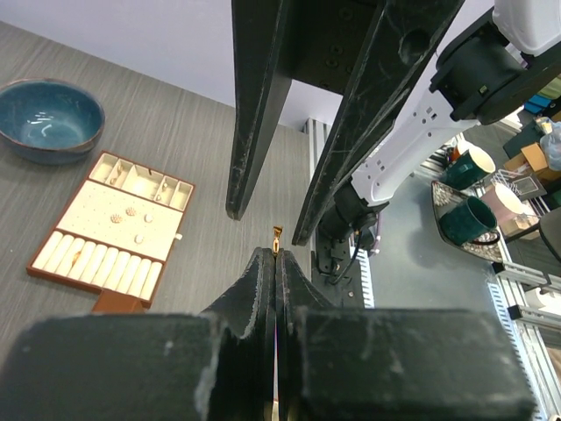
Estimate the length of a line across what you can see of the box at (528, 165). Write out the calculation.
Real size ≈ 33.6 cm
Endpoints: (519, 153), (544, 184)
Size in the image = √((544 − 519)² + (184 − 153)²) = 40 px
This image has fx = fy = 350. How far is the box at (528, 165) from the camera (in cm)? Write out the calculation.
Distance from the camera = focal length × real size ÷ size in the image = 350 × 33.6 ÷ 40 = 294.0 cm
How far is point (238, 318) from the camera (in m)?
0.074
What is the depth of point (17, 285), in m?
0.419
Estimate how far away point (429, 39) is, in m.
0.103
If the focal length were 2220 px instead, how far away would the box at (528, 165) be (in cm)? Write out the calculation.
Distance from the camera = focal length × real size ÷ size in the image = 2220 × 33.6 ÷ 40 = 1864.8 cm
